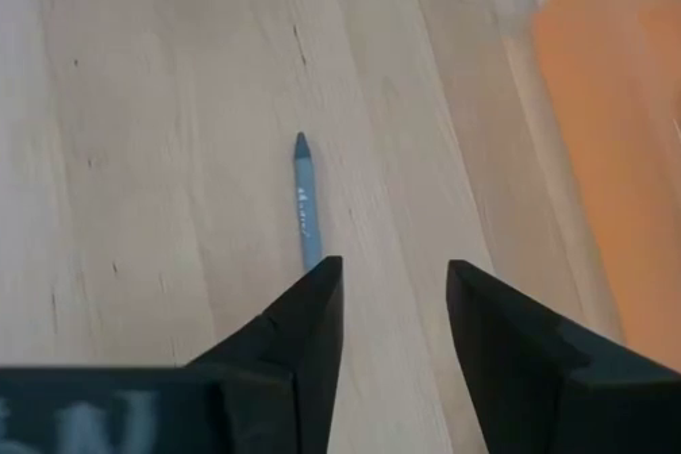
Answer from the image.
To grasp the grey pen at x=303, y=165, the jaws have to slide left.
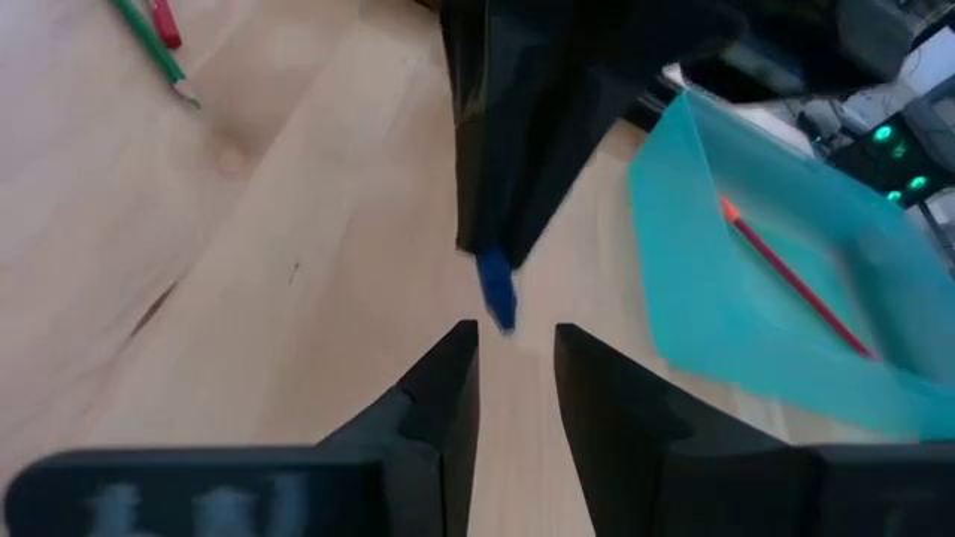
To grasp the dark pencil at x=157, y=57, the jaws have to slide left.
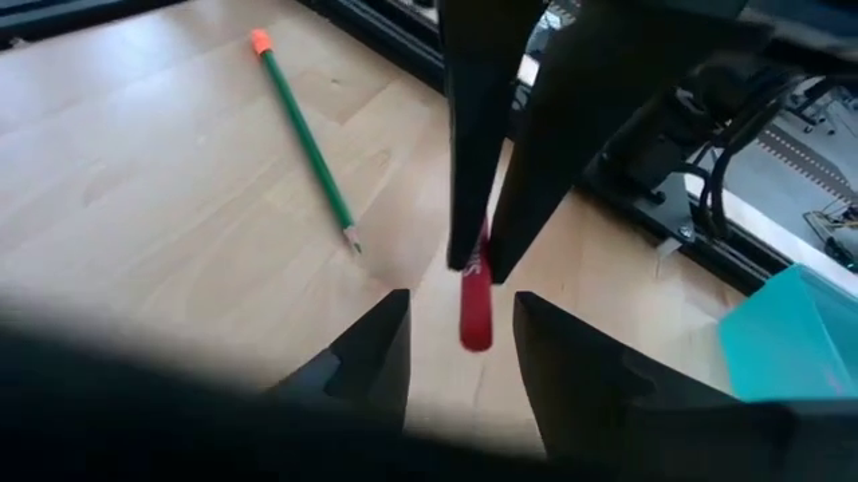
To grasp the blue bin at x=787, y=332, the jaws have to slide right.
